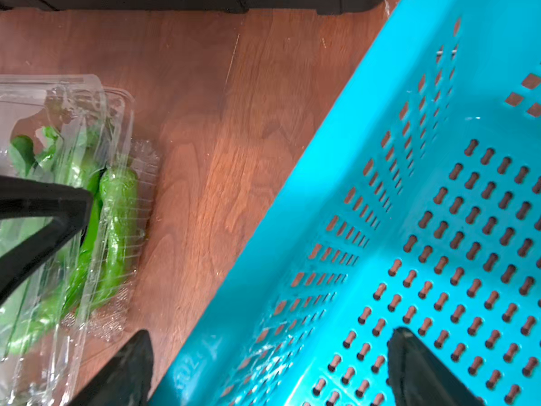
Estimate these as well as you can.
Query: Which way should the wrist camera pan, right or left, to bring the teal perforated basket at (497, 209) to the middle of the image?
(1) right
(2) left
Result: 1
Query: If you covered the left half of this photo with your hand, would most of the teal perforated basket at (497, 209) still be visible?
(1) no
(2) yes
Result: 2
